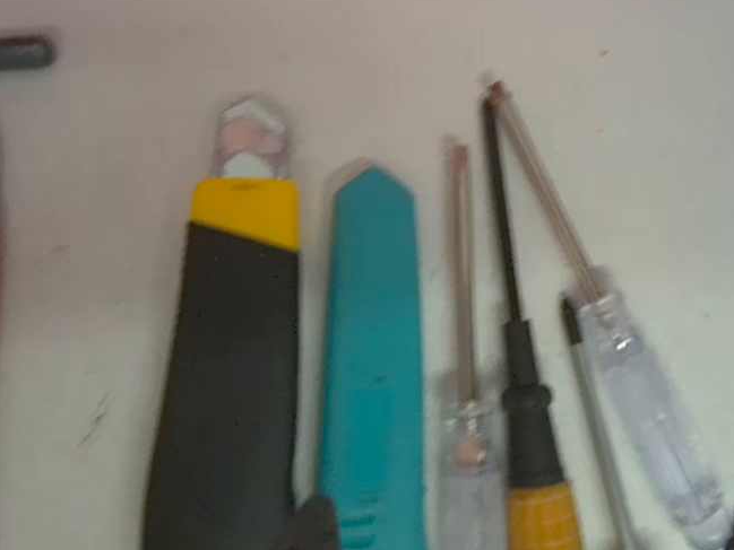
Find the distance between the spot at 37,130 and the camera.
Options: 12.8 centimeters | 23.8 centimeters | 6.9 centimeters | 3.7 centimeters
23.8 centimeters
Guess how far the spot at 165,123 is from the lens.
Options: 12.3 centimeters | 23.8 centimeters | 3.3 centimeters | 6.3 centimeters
23.8 centimeters
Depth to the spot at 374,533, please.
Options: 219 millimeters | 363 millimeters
219 millimeters
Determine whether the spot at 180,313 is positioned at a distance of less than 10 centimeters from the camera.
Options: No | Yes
No
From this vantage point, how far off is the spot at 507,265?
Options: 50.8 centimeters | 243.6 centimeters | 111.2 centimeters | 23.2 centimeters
23.2 centimeters
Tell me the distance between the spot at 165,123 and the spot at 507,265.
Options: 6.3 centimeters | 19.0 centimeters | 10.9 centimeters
10.9 centimeters
